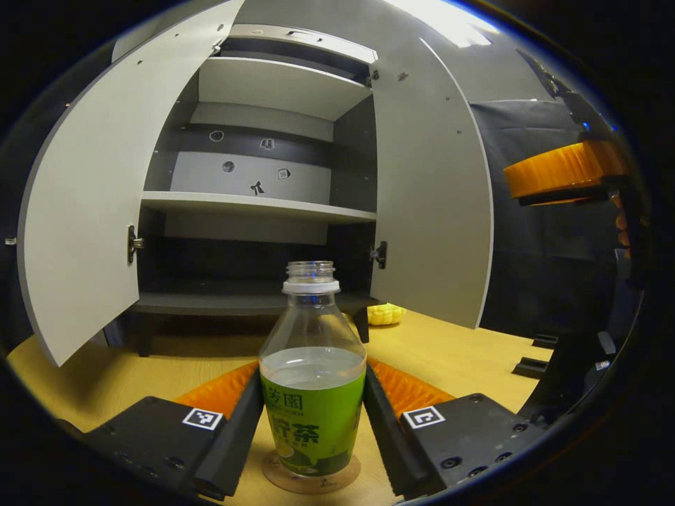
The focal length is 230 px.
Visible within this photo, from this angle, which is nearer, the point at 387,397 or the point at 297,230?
the point at 387,397

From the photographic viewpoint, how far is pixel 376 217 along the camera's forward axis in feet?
1.580

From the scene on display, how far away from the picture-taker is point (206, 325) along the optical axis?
50.6 centimetres

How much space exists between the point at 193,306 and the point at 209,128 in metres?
0.595

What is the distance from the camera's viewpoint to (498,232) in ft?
2.700

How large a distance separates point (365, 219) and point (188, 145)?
1.861ft

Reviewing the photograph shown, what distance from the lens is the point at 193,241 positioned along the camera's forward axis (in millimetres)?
516

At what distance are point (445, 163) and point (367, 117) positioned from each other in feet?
1.115

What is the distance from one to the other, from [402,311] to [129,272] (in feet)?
2.227

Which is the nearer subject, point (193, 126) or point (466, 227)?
point (466, 227)

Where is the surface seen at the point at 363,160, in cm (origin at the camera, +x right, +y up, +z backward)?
(7.3, 27.7, -54.8)

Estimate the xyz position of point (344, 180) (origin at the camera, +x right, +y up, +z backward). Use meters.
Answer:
(0.026, 0.241, -0.633)

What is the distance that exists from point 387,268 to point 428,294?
0.386ft

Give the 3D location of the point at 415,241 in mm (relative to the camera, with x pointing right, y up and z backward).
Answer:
(142, 24, -388)

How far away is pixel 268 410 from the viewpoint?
98mm

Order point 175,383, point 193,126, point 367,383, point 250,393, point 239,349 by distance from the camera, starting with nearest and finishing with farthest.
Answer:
point 250,393 < point 367,383 < point 175,383 < point 239,349 < point 193,126

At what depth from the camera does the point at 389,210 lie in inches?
17.75

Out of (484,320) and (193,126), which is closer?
(193,126)

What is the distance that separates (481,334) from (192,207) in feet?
2.787

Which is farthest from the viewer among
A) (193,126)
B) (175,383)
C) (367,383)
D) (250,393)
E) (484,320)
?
(484,320)

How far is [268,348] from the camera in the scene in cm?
10.8

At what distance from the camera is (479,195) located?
276 millimetres

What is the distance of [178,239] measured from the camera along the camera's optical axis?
49.6 centimetres
